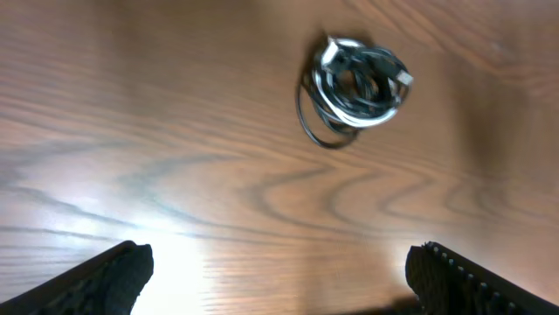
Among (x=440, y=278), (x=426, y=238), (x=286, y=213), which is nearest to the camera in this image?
(x=440, y=278)

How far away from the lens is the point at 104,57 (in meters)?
0.221

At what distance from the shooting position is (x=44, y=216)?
0.723 ft

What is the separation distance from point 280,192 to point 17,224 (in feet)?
0.733

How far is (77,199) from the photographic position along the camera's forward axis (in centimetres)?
22.8

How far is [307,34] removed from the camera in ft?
0.976

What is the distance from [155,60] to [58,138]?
0.314 feet

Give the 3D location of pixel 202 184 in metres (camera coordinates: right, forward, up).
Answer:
(-0.077, 0.273, -0.025)

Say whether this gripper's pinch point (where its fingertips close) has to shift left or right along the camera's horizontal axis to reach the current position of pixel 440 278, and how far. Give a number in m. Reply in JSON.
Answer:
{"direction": "right", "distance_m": 0.048}

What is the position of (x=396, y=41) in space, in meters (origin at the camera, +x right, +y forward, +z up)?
(0.145, 0.354, 0.146)

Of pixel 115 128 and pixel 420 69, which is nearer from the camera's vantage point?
pixel 115 128

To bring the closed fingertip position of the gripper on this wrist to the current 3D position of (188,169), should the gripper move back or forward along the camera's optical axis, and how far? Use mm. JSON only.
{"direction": "forward", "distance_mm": 169}

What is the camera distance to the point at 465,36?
16.24 inches

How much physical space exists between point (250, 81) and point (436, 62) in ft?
0.912

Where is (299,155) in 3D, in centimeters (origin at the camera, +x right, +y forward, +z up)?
(1.9, 31.6, 0.3)

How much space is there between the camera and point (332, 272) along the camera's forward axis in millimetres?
368

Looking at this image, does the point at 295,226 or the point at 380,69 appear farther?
the point at 295,226

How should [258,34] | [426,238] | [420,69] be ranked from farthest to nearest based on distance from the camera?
[426,238] → [420,69] → [258,34]

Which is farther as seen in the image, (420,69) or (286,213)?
(420,69)

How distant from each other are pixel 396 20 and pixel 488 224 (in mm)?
423

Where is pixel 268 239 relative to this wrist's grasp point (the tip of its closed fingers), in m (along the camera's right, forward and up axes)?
(-0.014, 0.221, -0.057)

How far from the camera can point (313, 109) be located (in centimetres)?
31.5

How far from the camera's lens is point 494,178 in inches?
20.14

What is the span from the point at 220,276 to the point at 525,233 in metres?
0.665

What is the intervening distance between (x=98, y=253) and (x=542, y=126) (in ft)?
2.512

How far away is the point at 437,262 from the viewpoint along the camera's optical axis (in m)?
0.086

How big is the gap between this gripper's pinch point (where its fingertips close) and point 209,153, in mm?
192
